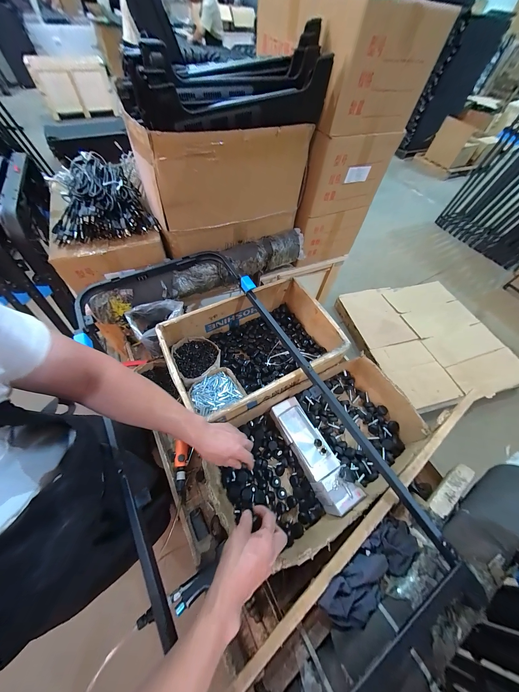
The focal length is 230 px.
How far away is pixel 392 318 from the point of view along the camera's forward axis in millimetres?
1725

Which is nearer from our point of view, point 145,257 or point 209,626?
point 209,626

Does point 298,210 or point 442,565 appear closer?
point 442,565

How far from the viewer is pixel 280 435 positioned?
71.7 cm

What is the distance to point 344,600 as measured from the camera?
0.417m

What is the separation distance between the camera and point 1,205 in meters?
0.627

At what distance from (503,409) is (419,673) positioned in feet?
5.958

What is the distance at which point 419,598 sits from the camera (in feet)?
1.350

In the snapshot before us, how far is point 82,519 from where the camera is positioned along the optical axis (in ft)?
1.075

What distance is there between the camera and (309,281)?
1.347 m

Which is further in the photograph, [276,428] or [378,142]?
[378,142]

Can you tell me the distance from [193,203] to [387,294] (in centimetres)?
168.0

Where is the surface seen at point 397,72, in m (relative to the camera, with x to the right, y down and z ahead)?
(0.387, -0.768, 0.644)

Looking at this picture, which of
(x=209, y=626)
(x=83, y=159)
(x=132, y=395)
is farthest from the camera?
(x=83, y=159)

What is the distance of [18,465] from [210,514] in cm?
52.8

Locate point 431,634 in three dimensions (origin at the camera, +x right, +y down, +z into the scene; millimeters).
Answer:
(290, 488, 388)

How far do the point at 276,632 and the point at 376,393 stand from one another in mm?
613

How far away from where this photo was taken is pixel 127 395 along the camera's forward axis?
0.408 metres

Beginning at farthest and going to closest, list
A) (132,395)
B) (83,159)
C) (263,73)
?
1. (83,159)
2. (263,73)
3. (132,395)

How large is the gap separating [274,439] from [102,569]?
460mm

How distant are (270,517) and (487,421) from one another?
183.7 cm

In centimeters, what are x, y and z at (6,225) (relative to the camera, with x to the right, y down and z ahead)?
(-68.1, -32.3, 61.6)

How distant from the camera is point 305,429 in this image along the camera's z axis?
67.4cm
